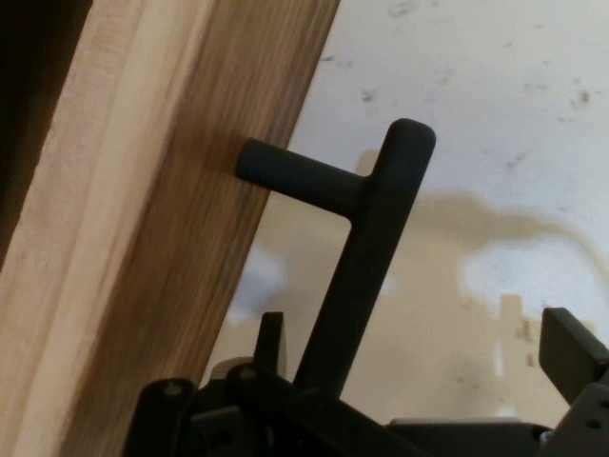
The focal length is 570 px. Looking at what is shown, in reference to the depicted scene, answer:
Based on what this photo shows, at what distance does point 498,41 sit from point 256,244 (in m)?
0.130

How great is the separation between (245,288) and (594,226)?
0.143 metres

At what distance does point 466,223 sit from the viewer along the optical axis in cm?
23.4

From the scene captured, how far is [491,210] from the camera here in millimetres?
233

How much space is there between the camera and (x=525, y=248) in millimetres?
230

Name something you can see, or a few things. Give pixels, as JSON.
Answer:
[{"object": "round black bar handle", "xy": [372, 248]}]

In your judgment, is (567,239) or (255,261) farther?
(255,261)

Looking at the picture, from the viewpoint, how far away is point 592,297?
0.738 ft

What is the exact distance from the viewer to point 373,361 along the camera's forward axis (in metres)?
0.239

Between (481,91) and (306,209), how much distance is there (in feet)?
0.282

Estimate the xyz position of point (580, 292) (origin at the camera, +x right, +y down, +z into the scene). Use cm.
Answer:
(10.7, 2.5, 22.6)

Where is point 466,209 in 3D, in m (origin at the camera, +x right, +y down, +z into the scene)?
(0.066, -0.007, 0.235)

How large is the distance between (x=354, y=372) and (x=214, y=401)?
125mm

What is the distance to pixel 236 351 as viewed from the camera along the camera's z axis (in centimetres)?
24.9

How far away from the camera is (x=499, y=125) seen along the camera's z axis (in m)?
0.234

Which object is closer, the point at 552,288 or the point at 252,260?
the point at 552,288

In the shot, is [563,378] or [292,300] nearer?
[563,378]

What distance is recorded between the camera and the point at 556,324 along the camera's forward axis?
16.4 cm
